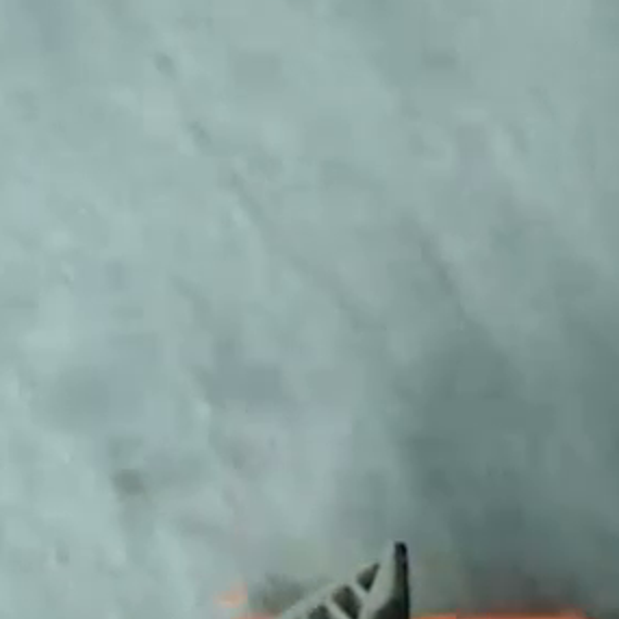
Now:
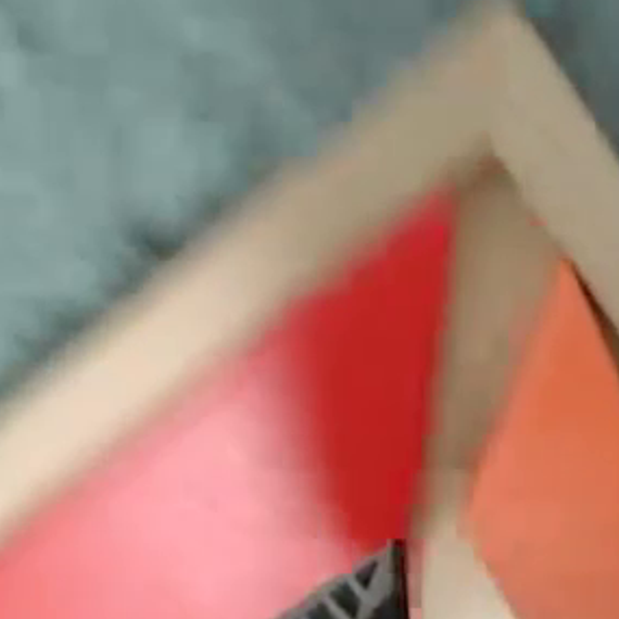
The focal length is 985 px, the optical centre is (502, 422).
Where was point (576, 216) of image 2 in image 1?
out of view
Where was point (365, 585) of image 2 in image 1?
on the gripper
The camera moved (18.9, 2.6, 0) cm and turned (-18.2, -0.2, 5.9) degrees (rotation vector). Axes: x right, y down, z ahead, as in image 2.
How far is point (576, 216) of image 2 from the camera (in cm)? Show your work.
Match in image 1: out of view, so can't triangulate
Depth: about 10.9 cm
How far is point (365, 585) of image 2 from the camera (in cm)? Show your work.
Match in image 1: it moves with the camera, so can't triangulate
Depth: about 11.6 cm
